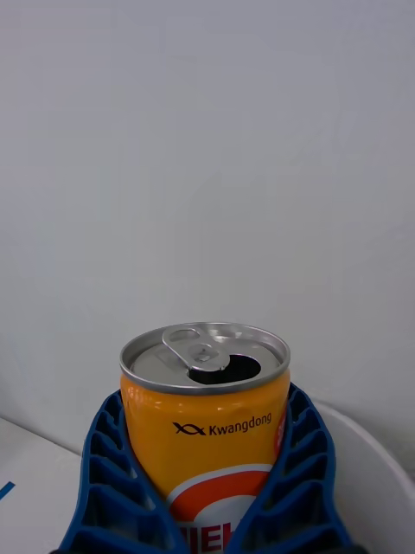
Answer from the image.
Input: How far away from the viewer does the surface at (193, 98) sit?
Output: 22.9 centimeters
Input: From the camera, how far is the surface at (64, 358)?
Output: 46.5 centimeters
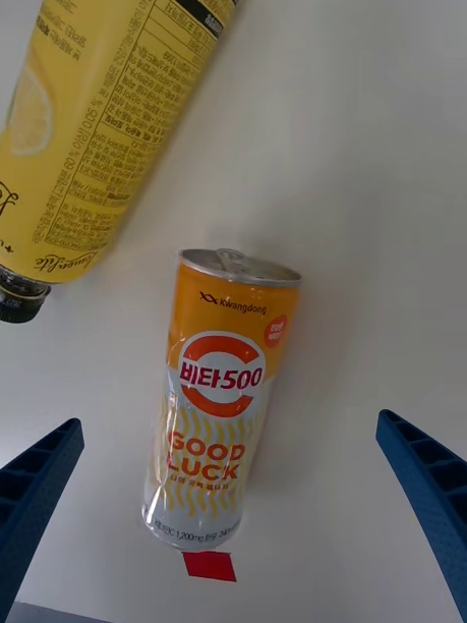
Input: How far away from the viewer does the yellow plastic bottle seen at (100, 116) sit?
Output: 15.4 centimeters
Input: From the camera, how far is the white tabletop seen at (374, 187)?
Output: 16.4 centimeters
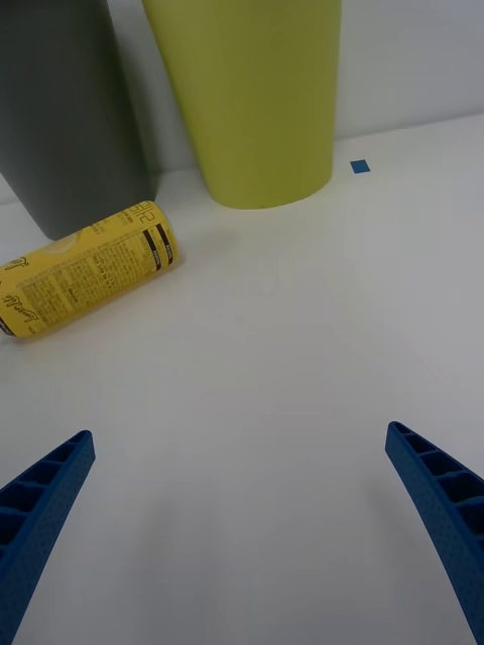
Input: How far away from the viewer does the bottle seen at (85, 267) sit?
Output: 33.3 centimeters
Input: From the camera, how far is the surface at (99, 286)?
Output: 34.5 centimeters
